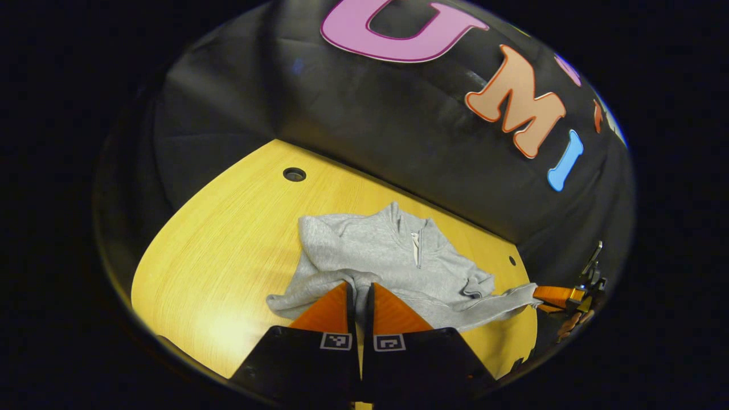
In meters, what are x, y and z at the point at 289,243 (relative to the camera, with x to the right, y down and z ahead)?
(-0.116, 0.063, 0.263)

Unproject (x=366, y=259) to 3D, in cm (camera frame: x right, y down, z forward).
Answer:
(0.4, 9.6, 28.4)

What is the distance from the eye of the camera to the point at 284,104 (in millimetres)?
315

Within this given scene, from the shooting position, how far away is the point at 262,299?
18.0 cm

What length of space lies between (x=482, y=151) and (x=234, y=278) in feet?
1.856

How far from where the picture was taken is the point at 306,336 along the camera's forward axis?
62mm

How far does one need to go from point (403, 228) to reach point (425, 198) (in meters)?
0.186

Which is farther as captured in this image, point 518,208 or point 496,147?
point 518,208

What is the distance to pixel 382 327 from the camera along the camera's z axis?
0.080 metres

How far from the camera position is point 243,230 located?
240mm

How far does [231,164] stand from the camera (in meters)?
0.410

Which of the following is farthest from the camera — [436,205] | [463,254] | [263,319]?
[436,205]

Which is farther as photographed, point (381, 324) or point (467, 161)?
point (467, 161)

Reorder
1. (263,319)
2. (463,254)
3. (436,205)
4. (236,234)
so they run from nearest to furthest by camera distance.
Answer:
1. (263,319)
2. (236,234)
3. (463,254)
4. (436,205)

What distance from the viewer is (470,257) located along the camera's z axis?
1.394 ft

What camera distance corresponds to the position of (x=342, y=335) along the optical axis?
6.6cm

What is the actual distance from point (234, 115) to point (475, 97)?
0.556 m

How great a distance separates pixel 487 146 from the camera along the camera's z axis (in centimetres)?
35.0

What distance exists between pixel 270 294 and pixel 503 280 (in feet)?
2.044

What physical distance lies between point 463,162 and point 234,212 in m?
0.507

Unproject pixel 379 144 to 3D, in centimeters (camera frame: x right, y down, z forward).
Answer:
(3.4, -16.6, 39.7)

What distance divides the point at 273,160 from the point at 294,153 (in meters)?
0.070
